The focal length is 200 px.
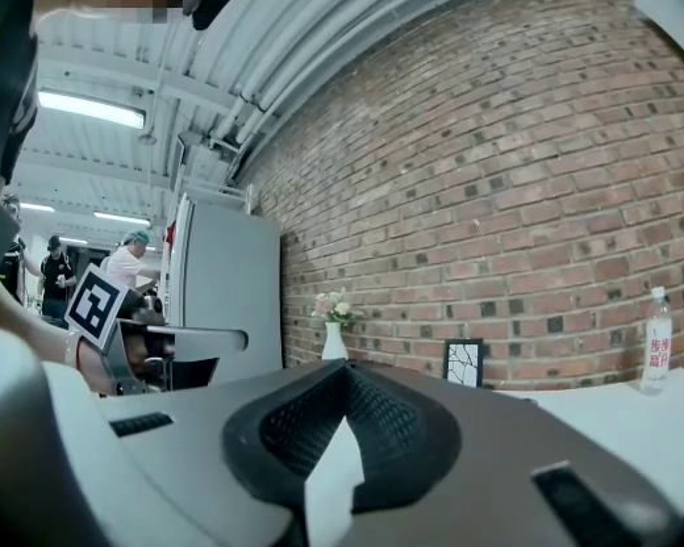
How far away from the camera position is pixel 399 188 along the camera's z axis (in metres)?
0.69

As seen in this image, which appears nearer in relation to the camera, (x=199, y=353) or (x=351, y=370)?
(x=351, y=370)

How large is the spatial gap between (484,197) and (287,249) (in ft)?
3.44

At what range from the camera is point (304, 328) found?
3.425 ft

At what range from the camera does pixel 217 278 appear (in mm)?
859

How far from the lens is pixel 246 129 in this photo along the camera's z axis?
1412mm

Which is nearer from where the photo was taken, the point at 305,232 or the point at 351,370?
the point at 351,370

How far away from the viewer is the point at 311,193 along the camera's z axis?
106.8 cm

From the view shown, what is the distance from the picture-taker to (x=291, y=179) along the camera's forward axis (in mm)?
1241

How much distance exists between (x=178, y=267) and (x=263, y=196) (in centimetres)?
102.4

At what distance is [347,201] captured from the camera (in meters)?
0.87

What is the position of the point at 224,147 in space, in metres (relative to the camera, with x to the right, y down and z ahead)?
(-1.308, -1.359, 1.747)

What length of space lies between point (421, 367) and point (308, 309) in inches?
24.38

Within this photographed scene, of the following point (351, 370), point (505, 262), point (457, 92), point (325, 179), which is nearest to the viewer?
point (351, 370)

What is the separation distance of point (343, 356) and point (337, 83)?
1.60 metres

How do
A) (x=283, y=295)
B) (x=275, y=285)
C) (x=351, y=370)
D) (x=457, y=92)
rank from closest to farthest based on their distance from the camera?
1. (x=351, y=370)
2. (x=457, y=92)
3. (x=275, y=285)
4. (x=283, y=295)

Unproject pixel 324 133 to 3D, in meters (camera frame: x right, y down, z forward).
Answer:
(-0.111, -0.845, 1.030)

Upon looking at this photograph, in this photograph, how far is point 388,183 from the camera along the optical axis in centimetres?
72.0

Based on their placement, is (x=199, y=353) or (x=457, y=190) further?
(x=457, y=190)

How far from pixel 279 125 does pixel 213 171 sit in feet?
3.68

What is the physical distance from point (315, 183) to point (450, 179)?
0.74 meters

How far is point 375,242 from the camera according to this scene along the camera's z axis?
29.82 inches

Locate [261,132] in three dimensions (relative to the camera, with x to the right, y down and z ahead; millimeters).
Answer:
(-904, -1544, 1788)
